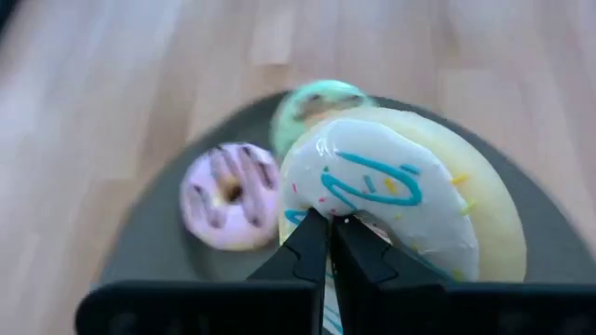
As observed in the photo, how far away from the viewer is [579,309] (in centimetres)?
3.4

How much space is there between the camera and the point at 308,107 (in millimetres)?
224

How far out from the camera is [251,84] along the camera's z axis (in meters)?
0.30

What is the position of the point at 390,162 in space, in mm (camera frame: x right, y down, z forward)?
(26, -2, 86)

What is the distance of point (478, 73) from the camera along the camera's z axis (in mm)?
264

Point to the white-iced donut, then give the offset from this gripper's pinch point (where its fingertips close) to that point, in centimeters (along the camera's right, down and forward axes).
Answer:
(377,190), offset (1.3, -1.3, -2.0)

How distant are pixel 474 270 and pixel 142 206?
0.26 meters

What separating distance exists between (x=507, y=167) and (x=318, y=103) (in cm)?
15.0

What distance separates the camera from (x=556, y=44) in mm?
264

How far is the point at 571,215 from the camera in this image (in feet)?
0.68

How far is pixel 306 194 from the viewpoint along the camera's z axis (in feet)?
0.33

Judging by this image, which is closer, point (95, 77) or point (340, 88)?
point (340, 88)

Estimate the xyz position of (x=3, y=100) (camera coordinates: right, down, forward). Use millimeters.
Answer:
(-352, -82, 354)

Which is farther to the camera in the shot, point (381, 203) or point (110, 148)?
point (110, 148)

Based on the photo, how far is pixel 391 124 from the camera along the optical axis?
0.09 meters

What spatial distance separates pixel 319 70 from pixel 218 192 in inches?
6.20

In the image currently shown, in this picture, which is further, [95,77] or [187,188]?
[95,77]

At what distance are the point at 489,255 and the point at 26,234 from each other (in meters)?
0.36
